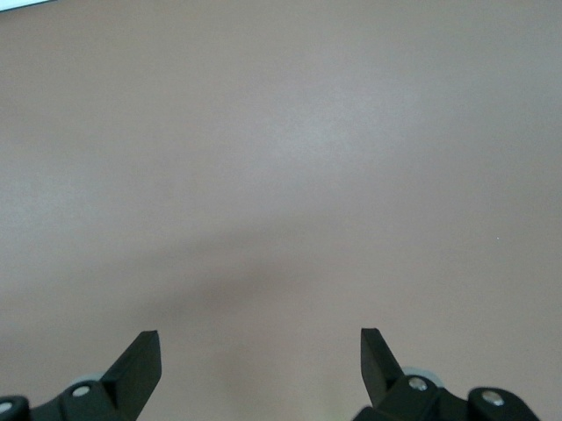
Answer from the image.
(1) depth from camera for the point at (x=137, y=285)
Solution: The camera is 64.0 centimetres from the point at (x=137, y=285).
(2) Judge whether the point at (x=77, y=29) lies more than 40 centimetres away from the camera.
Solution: Yes
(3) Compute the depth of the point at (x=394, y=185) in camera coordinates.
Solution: Around 62.1 centimetres.
